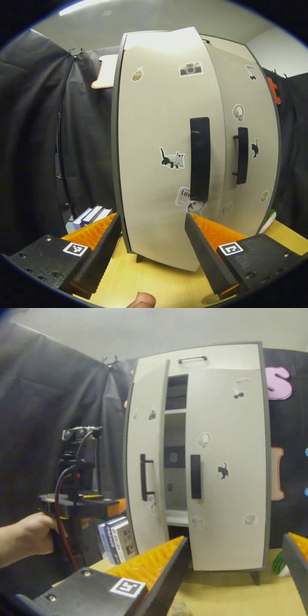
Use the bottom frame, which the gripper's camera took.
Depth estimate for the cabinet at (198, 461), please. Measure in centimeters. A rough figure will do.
60 cm
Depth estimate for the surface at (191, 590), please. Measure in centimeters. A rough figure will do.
60 cm
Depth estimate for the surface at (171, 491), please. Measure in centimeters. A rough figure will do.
94 cm
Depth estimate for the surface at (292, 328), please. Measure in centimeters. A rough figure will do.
130 cm
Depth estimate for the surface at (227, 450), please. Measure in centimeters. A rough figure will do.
57 cm
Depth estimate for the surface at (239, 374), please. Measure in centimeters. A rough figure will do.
55 cm
